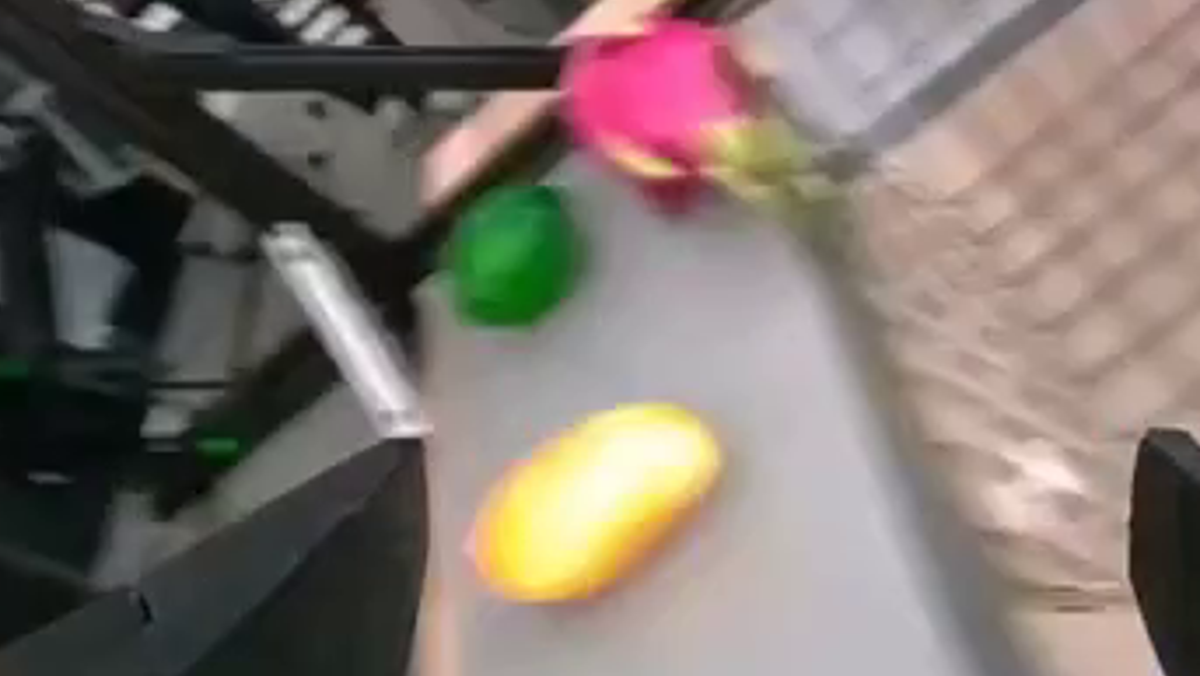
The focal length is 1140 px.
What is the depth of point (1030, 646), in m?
0.353
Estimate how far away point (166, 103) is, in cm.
61.9
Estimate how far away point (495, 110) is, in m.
0.820
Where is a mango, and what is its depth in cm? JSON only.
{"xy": [600, 495], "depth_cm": 45.9}
